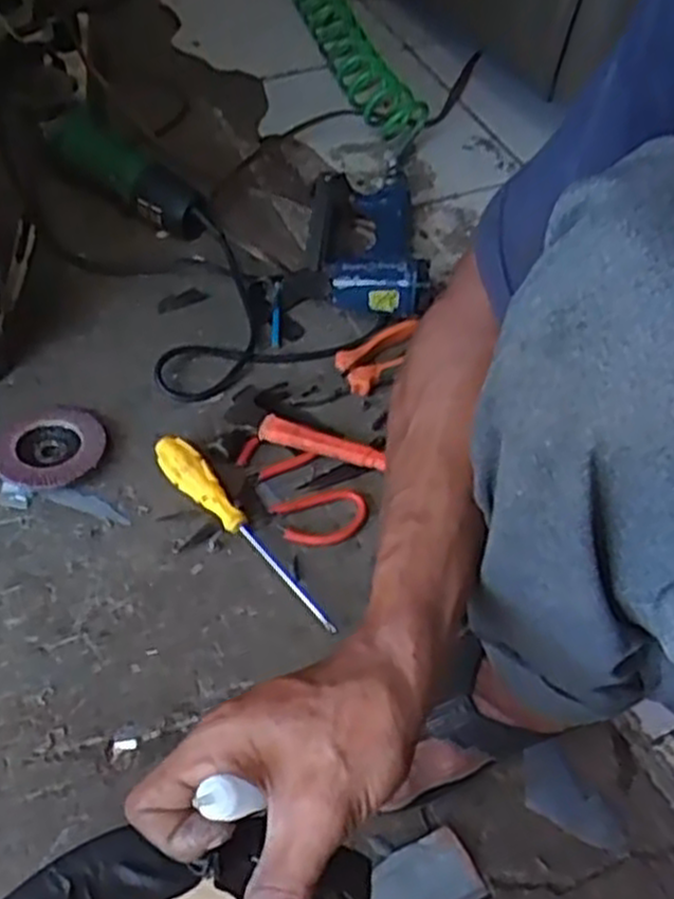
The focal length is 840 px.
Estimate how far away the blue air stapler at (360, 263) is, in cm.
87.4
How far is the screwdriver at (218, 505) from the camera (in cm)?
69.1
